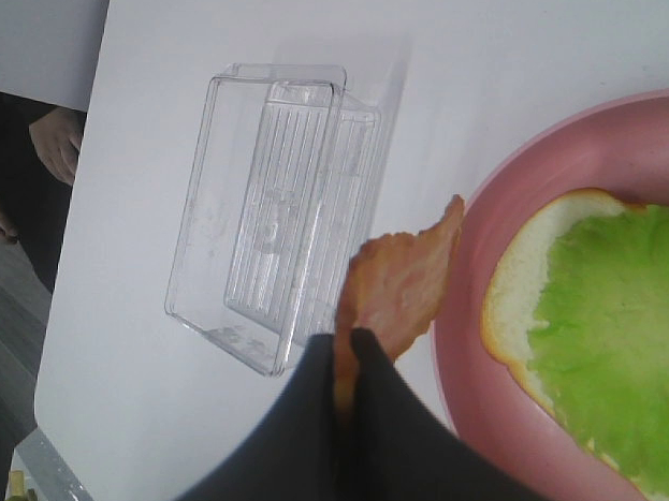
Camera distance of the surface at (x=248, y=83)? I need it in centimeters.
Close to 38.8 centimeters.
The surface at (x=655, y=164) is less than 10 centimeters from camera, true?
no
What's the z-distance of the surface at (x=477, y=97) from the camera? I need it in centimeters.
Roughly 31.1 centimeters from the viewpoint.
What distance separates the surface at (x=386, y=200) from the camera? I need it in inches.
The depth is 13.7 inches.
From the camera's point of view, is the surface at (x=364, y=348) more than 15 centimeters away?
no
